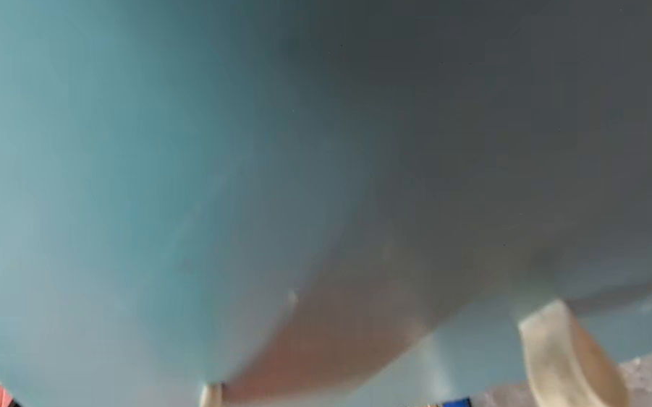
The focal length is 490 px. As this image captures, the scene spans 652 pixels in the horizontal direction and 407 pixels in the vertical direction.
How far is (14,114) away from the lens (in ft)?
0.13

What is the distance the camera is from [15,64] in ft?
0.12

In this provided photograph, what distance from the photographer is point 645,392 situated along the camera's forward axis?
0.782ft

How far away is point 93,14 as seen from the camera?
0.04 m
